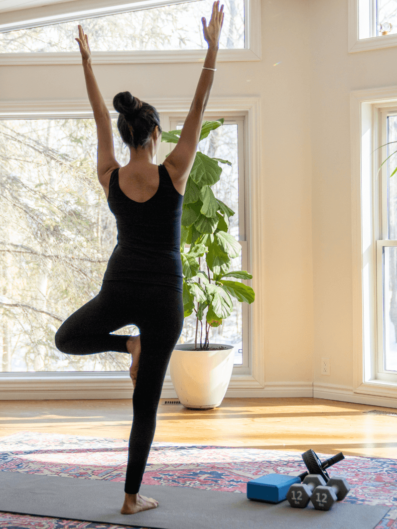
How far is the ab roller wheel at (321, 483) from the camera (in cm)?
284.2
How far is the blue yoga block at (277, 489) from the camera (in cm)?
288.7
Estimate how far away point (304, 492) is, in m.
2.81
